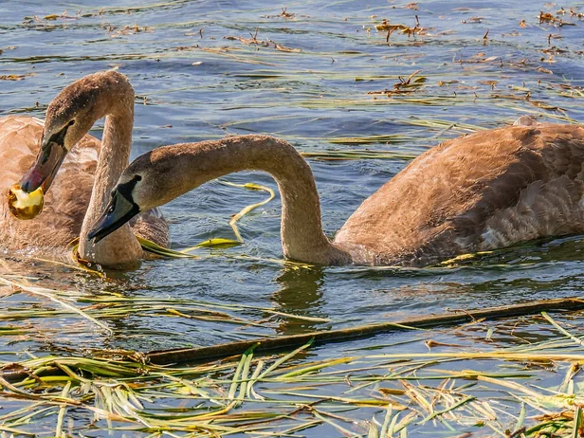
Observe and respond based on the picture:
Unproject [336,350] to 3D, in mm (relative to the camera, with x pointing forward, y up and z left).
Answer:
(14296, -725, -244)

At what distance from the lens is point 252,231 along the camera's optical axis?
70.1 feet

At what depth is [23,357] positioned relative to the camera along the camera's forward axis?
46.7 feet

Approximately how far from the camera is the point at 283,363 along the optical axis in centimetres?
1389

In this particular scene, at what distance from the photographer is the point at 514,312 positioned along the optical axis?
50.0 feet

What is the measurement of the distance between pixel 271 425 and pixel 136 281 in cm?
650

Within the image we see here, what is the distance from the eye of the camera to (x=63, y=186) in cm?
2071

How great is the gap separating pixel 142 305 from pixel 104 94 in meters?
2.92

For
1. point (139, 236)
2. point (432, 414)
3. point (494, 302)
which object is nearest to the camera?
point (432, 414)

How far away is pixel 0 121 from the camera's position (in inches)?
899

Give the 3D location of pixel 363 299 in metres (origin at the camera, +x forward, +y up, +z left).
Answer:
(17.53, -0.54, -0.48)

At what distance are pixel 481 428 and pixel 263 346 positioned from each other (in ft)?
8.39

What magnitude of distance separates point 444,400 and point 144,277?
6370mm

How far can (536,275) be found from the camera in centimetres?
1866

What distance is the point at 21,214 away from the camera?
1864 cm

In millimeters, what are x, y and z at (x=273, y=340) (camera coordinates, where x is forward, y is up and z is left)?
(14303, -673, 102)

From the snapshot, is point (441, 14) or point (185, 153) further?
point (441, 14)

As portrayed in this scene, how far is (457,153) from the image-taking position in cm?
2074

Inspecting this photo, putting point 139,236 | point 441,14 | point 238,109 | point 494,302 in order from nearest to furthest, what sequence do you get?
point 494,302 → point 139,236 → point 238,109 → point 441,14

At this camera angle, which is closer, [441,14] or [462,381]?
[462,381]

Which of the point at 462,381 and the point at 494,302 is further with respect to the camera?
the point at 494,302

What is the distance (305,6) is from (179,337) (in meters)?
21.5

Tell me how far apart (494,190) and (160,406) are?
7.99 meters
